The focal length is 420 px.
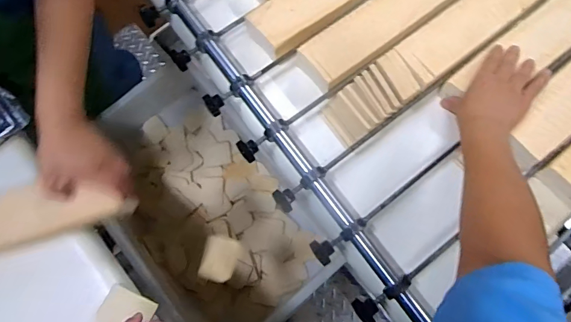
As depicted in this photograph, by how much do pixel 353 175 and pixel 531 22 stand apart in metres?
0.35

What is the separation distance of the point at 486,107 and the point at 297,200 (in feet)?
1.84

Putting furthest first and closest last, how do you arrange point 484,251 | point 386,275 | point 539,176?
point 539,176 → point 386,275 → point 484,251

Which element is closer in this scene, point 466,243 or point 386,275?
point 466,243

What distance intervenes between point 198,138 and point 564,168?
74.8cm

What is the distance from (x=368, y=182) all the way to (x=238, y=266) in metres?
0.48

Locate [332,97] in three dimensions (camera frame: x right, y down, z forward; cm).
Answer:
(7.1, -9.6, 63.0)

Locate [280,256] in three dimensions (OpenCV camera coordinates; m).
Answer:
(-0.011, 0.235, 1.020)

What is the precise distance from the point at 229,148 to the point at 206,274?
15.71 inches

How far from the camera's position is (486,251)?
1.317ft

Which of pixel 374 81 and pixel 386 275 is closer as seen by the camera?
pixel 386 275

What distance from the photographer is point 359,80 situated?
0.62 m

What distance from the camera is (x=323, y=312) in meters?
1.39

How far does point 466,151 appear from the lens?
51.8 centimetres

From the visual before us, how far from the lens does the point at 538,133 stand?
1.857 feet

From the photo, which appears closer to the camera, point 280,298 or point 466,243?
point 466,243

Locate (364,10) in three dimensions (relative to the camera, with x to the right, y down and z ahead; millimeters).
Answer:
(124, -235, 649)

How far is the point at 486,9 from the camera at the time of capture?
634 millimetres

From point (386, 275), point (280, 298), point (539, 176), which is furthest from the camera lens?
point (280, 298)

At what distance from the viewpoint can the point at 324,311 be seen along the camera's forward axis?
139.2 cm

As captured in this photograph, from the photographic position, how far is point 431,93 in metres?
0.66

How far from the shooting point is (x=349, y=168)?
0.63 metres

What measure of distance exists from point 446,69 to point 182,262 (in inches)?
28.55
